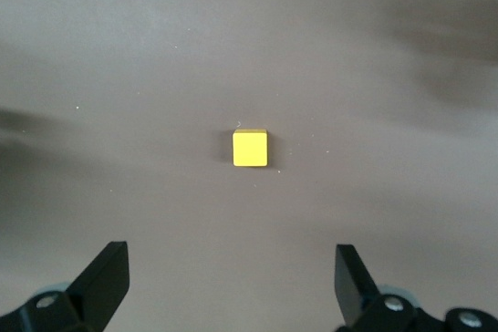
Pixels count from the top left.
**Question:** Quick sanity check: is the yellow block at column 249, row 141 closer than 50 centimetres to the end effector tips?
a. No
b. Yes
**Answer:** b

